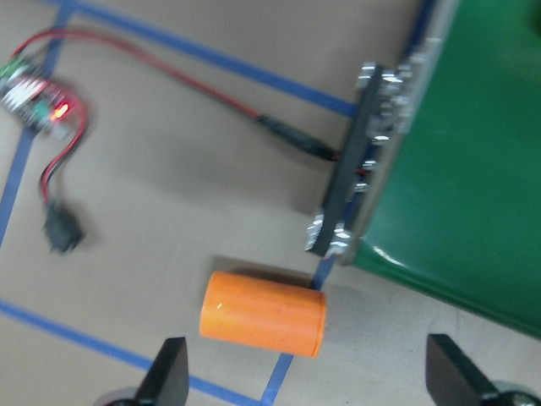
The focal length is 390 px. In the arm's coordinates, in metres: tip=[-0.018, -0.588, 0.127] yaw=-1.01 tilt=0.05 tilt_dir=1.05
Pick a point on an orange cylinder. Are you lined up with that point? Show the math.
Orange cylinder: at (247, 310)
Where the gripper would land: (294, 268)
Offset right in the picture: about -0.033 m
Offset up in the picture: about -0.018 m
Picture right, in the arm's axes = (cos(yaw), sin(yaw)) = (cos(-1.01), sin(-1.01)) = (0.532, -0.847)
Picture up, in the arm's axes = (-sin(yaw), cos(yaw)) = (0.847, 0.532)
Move = offset right * picture right + offset up * picture up = -0.033 * (0.532, -0.847) + (-0.018) * (0.847, 0.532) = (-0.033, 0.018) m
Goal = tip + move = (-0.018, -0.588) + (-0.033, 0.018) = (-0.051, -0.570) m
Distance to move = sqrt((-0.033)^2 + 0.018^2) = 0.038 m
Lined up (within 0.02 m)? 0.038 >= 0.02, so no
